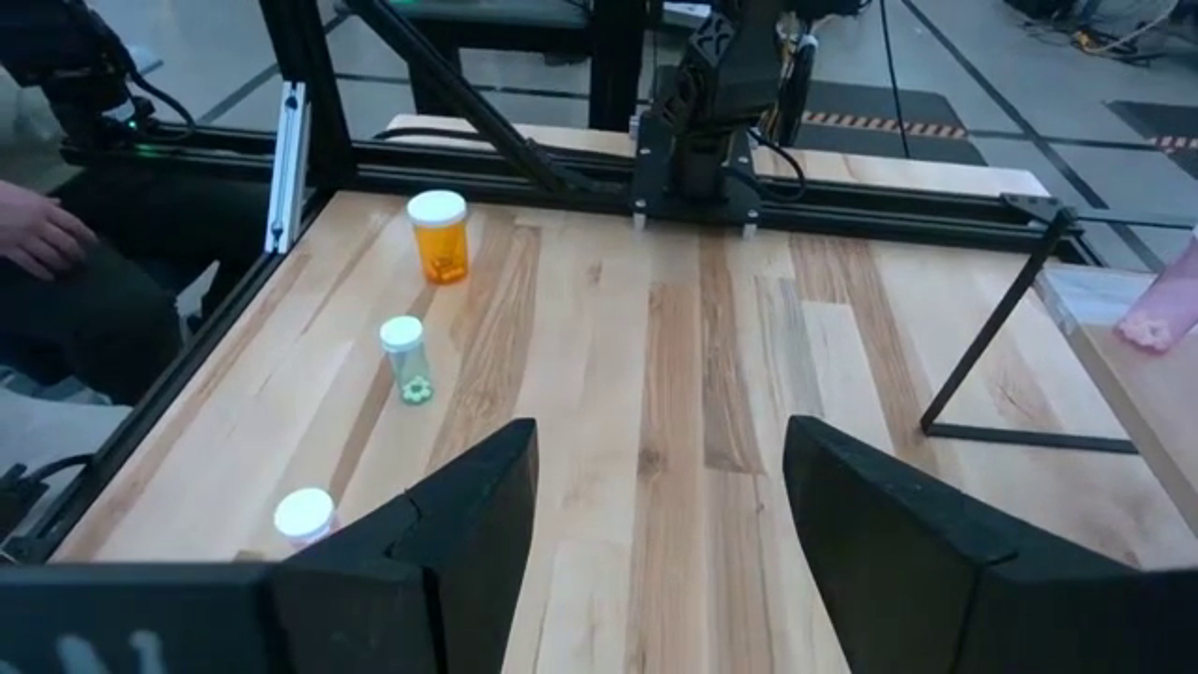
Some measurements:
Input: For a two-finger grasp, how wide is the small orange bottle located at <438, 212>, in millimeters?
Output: 38
